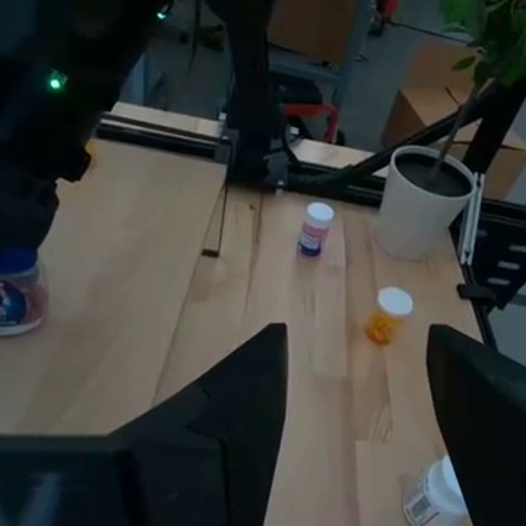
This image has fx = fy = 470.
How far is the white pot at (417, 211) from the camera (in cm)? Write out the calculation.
Physical size ≈ 11.5 cm
Edge pixels: (382, 196), (460, 213)
Apparent size = sqrt((460 - 382)^2 + (213 - 196)^2) = 80 px
Depth = focal length * physical size / apparent size = 470 * 11.5 / 80 = 67.6 cm
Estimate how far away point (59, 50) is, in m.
0.23
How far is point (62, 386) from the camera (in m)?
0.33
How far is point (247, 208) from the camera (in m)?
0.76
